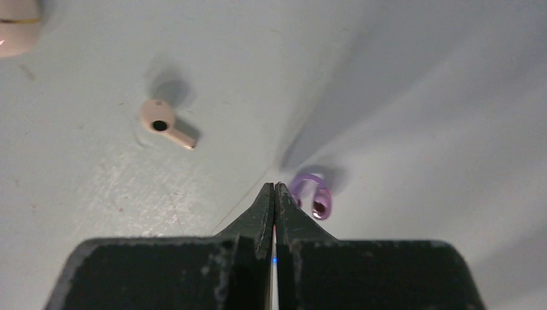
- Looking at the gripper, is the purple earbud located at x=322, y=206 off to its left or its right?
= right
